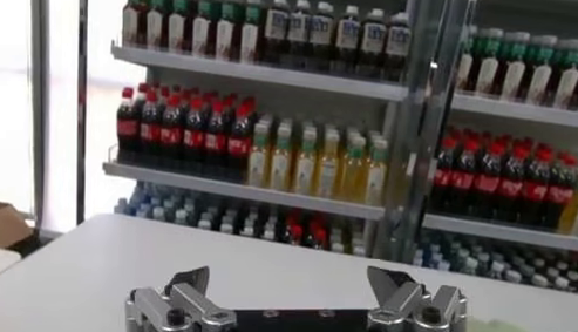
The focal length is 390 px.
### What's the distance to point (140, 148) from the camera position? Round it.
Roughly 120 cm.

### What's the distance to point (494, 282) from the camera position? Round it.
Roughly 65 cm.

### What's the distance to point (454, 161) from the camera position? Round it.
Roughly 119 cm.

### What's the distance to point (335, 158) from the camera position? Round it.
Roughly 118 cm.

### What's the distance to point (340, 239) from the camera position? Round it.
Roughly 130 cm.

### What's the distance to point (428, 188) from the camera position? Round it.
Roughly 104 cm.

